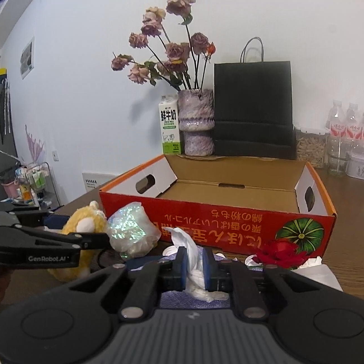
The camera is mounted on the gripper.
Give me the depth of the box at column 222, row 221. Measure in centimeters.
23.8cm
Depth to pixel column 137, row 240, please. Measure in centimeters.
21.8cm
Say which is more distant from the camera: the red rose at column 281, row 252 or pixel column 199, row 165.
Pixel column 199, row 165
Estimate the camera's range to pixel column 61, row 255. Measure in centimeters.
14.3cm
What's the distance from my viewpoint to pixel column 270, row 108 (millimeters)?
557mm
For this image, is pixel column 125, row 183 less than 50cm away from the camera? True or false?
True
